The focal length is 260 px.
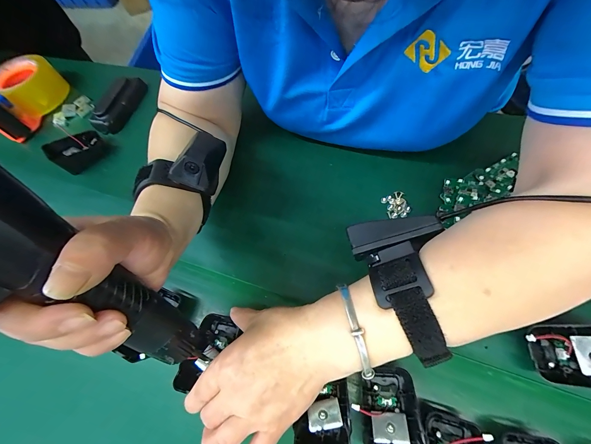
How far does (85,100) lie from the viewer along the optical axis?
456mm

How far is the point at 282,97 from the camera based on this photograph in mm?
264

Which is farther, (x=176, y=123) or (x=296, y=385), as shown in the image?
(x=176, y=123)

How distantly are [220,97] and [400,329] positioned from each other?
0.943 ft

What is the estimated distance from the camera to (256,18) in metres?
0.211

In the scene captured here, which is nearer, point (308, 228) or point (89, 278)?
point (89, 278)

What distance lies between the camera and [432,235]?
0.649 ft

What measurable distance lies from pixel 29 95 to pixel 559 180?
26.85 inches

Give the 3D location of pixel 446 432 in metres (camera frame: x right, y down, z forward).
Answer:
(0.125, 0.174, 0.216)

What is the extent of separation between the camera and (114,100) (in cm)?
40.6

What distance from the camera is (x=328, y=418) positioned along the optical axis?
0.220m

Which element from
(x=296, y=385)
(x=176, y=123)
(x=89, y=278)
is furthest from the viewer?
(x=176, y=123)

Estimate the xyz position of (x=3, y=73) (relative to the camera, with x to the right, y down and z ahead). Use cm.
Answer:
(-47.6, -24.1, 42.6)

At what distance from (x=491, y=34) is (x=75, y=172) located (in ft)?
1.608

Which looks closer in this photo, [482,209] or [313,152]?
[482,209]

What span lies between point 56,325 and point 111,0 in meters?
2.507

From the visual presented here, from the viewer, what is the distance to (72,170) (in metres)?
0.368

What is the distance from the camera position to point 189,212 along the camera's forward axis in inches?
8.83

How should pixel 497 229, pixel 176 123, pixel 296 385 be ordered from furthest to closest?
pixel 176 123
pixel 296 385
pixel 497 229

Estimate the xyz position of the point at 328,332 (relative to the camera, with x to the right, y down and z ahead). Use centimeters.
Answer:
(2.2, 7.4, 17.5)

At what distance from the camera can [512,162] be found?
0.952 feet

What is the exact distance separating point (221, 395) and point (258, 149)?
285mm
